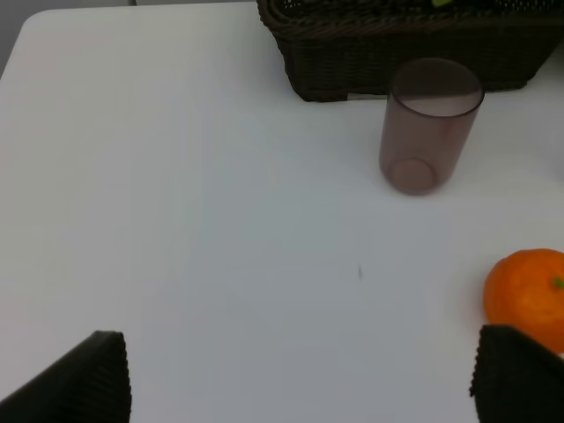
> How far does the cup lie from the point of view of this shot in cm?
approx. 39.3 cm
